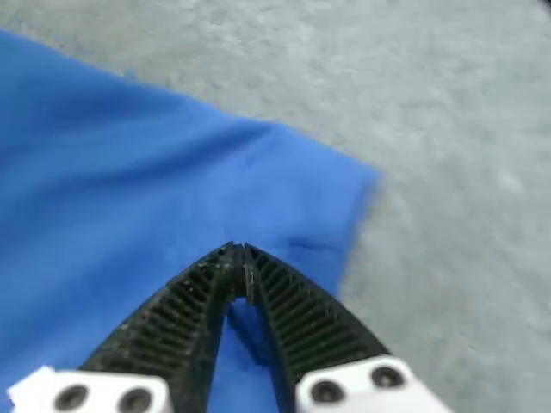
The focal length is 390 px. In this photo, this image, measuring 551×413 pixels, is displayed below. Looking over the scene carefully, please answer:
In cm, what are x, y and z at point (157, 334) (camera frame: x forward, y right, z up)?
(9.1, -2.6, -3.1)

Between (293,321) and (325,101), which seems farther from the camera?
(325,101)

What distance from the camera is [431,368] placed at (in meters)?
0.200

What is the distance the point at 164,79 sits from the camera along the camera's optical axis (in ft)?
0.625

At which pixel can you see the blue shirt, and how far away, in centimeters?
(130, 172), 16.4 centimeters

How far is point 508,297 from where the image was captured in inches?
8.30

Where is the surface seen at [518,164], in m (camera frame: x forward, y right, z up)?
(0.219, 0.138, 0.020)

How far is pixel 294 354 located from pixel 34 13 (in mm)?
194

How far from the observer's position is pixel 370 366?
0.080m

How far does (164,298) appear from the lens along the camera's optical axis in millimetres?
102

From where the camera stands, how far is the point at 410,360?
198mm

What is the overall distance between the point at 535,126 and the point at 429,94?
67 millimetres

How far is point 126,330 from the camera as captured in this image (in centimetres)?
9.1

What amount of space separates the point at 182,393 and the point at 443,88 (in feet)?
0.666

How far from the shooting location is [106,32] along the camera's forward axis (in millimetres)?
188

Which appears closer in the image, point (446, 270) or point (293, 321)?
point (293, 321)

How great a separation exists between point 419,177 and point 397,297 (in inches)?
2.50
